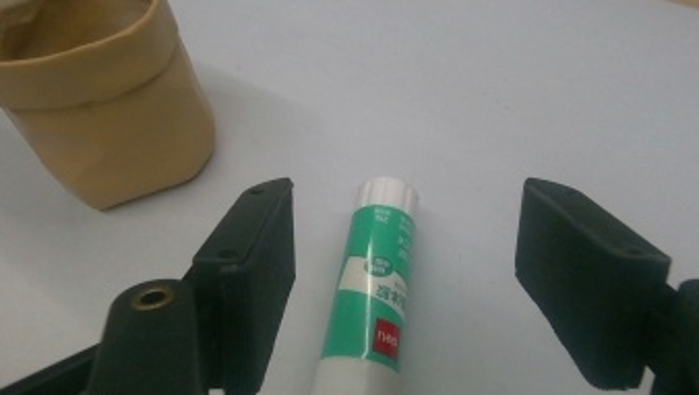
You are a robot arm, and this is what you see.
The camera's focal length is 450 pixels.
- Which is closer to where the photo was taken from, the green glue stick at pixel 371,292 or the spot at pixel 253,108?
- the green glue stick at pixel 371,292
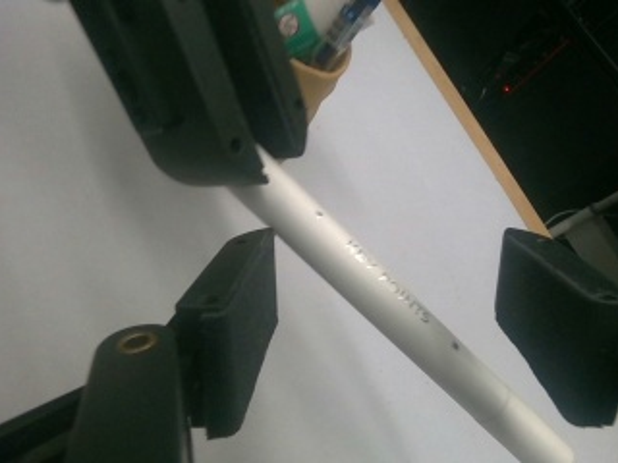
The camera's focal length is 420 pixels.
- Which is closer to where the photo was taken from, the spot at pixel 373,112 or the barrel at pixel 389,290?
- the barrel at pixel 389,290
